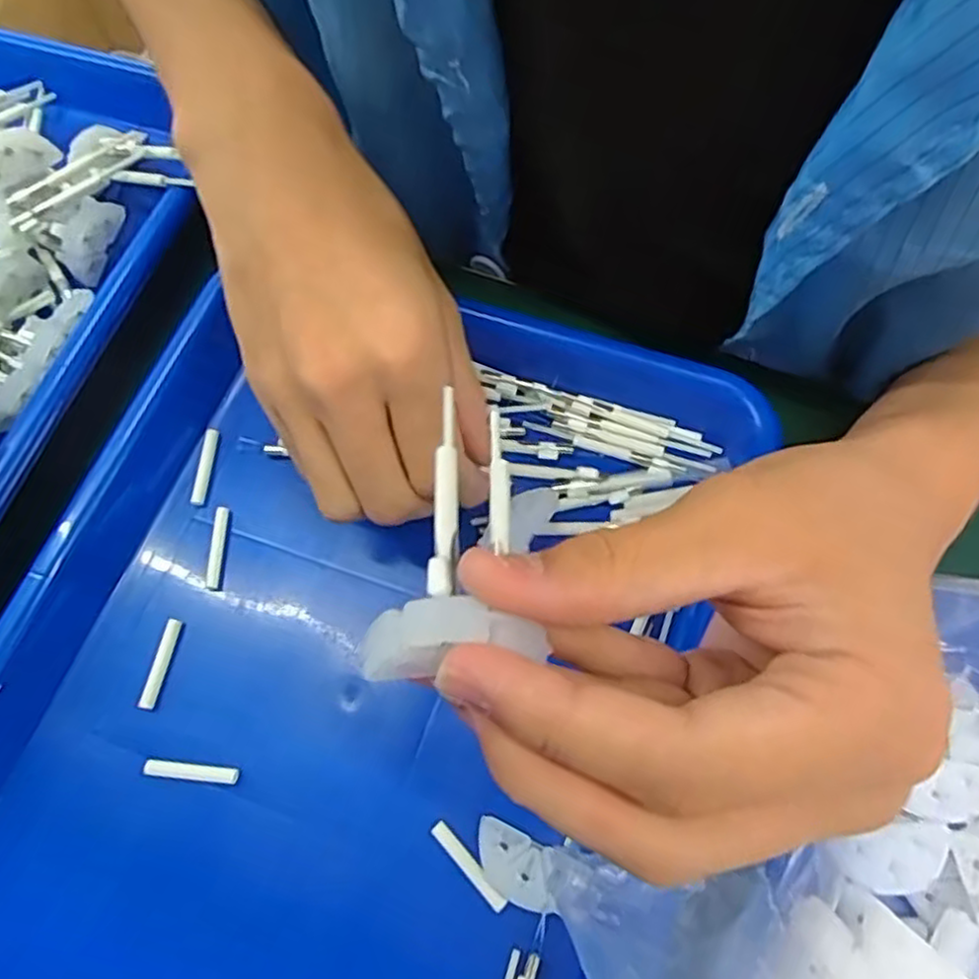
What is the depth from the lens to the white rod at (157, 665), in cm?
27.0
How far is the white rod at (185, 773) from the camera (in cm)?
25.4
